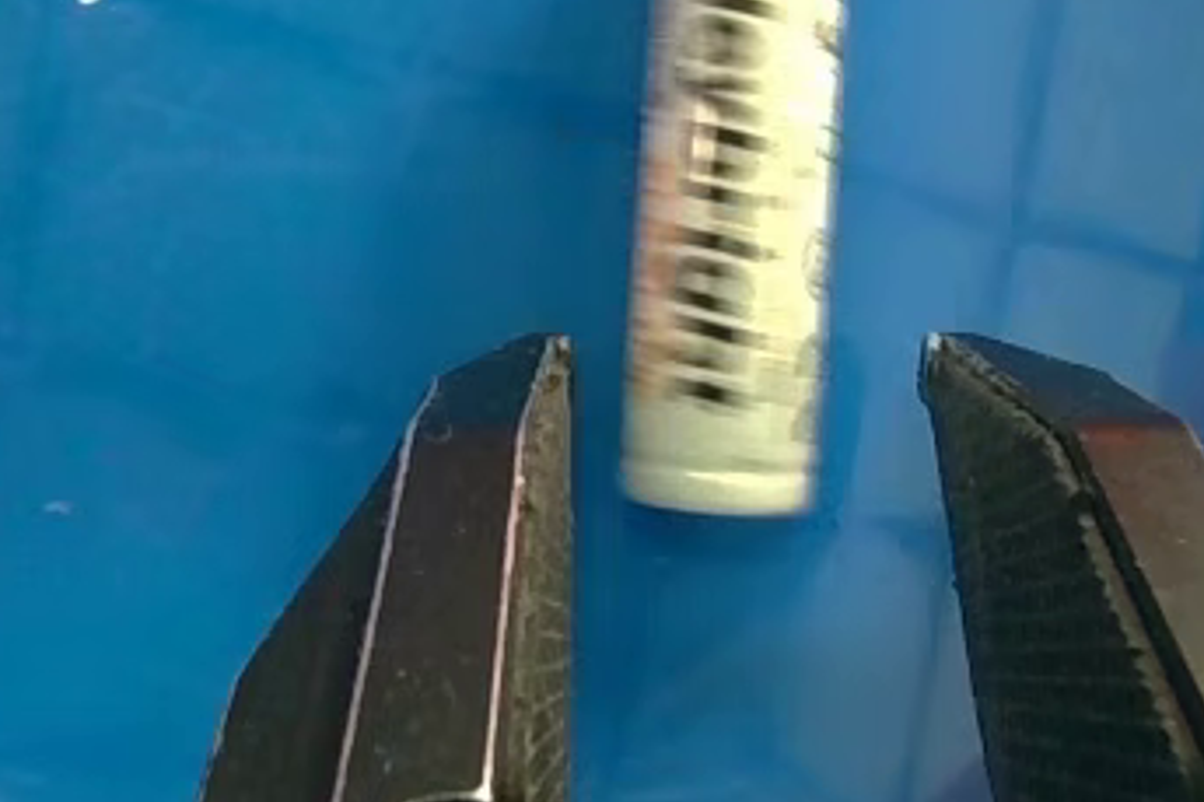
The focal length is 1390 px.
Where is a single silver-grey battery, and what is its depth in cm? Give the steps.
Location: (736, 183)
Opposite edges: (644, 165), (833, 178)
Size in pixels = sqrt((833 - 644)**2 + (178 - 165)**2) = 189 px
Actual size ~ 1.5 cm
Depth = focal length * actual size / size in pixels = 1390 * 1.5 / 189 = 11.0 cm
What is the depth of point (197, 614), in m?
0.106
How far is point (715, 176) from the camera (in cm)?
10.7
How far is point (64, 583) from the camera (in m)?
0.104
